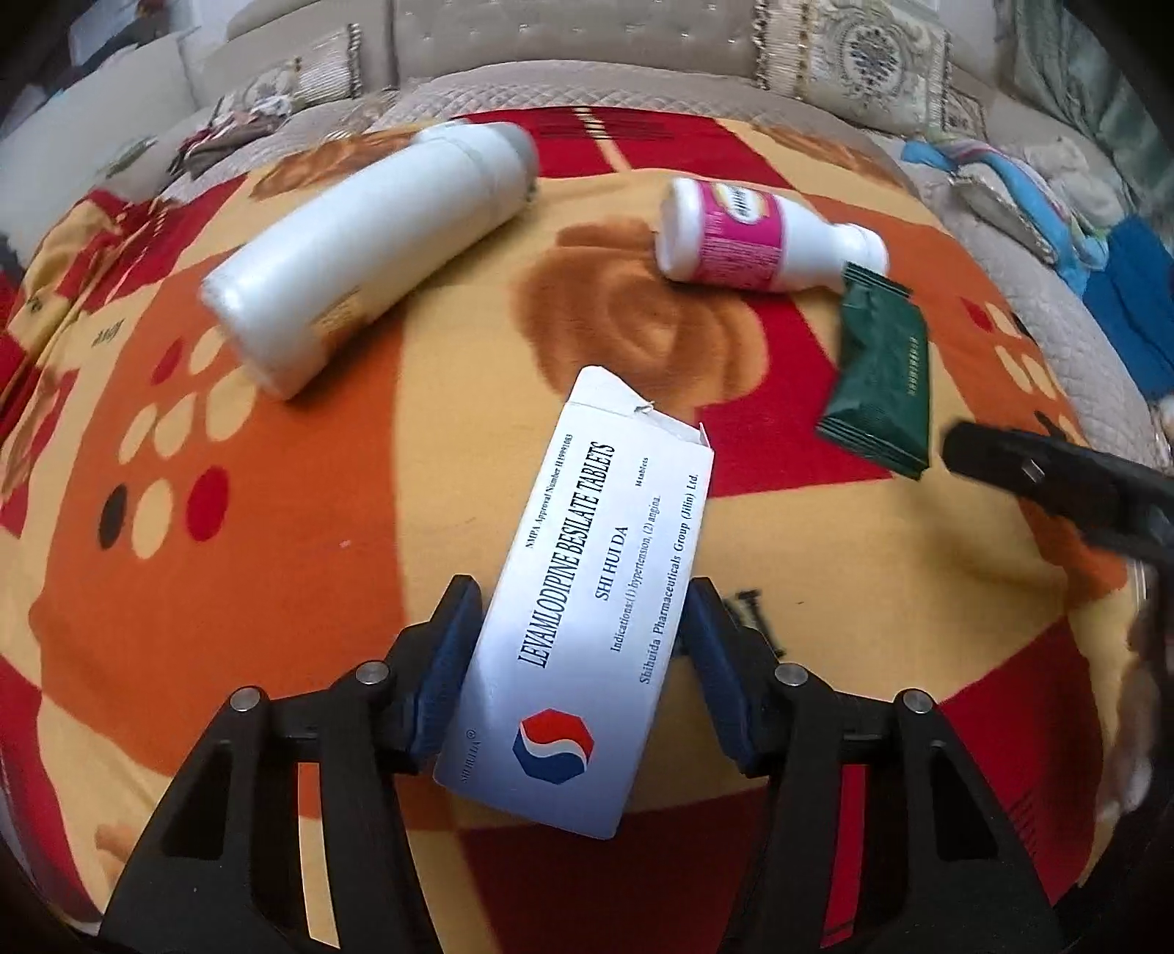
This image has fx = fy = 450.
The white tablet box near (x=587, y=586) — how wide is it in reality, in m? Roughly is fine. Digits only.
0.04
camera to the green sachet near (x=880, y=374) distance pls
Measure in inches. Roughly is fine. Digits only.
6
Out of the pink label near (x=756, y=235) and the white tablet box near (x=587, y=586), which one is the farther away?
pink label
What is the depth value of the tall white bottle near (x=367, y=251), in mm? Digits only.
139
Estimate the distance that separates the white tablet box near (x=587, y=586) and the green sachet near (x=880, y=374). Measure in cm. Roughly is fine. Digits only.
14
